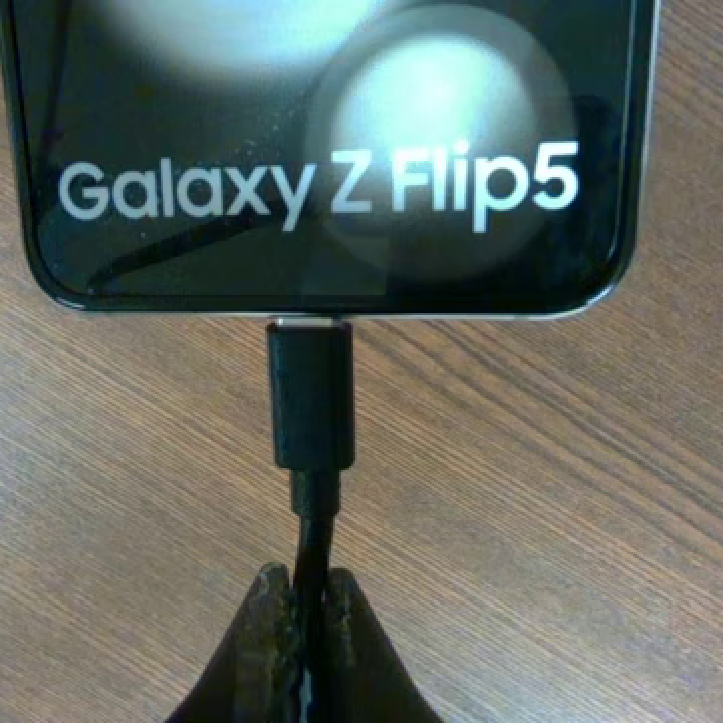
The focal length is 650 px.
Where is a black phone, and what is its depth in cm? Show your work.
Location: (296, 157)
Opposite edges: (17, 158), (643, 158)
Size in pixels = 643 − 17 = 626 px
Actual size ≈ 7.0 cm
Distance from the camera = focal length × actual size / size in pixels = 650 × 7.0 / 626 = 7.3 cm
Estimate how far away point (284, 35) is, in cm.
6.9
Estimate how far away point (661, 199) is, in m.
0.296
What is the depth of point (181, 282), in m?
0.077
